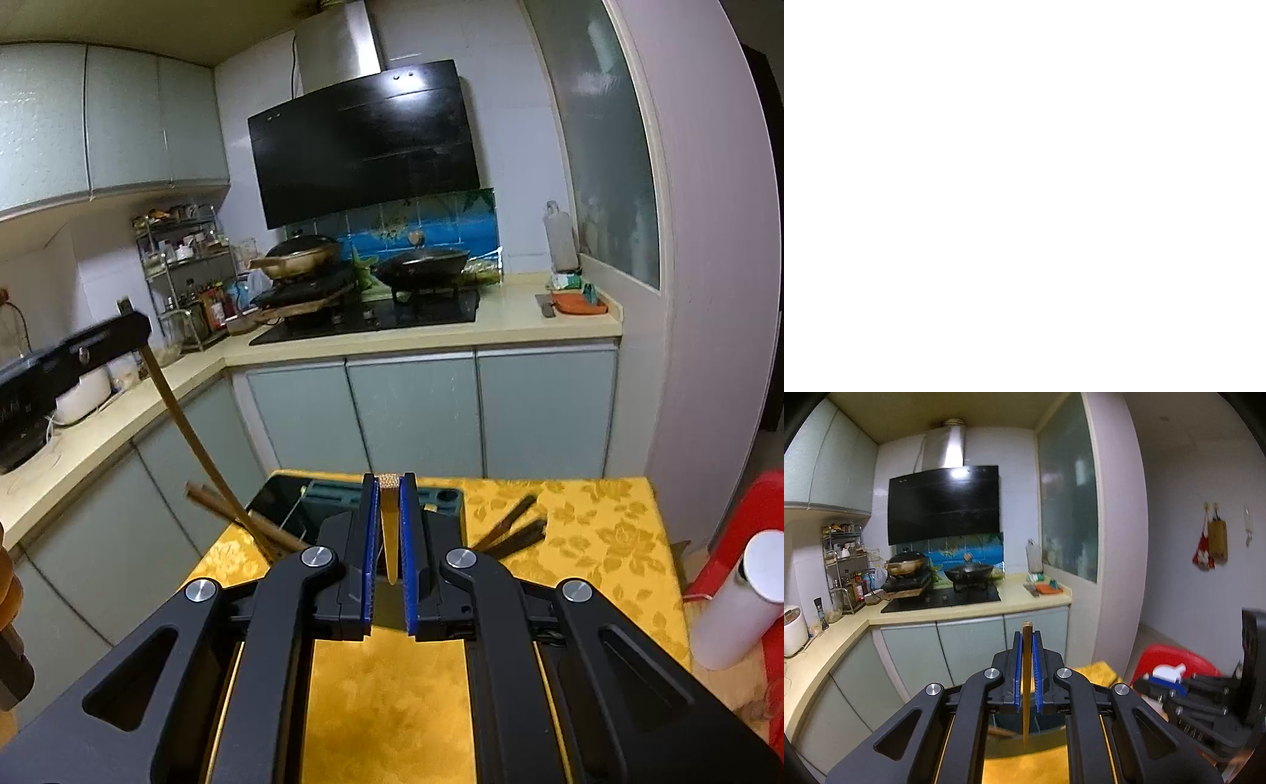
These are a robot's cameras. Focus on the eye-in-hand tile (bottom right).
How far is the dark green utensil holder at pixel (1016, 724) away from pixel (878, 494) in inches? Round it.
68 inches.
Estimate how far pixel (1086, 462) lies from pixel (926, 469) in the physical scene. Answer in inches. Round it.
43 inches.
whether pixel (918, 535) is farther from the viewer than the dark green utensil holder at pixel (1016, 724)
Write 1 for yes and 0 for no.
1
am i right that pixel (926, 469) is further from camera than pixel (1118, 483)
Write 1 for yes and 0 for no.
1
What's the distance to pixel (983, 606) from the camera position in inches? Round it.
37 inches.
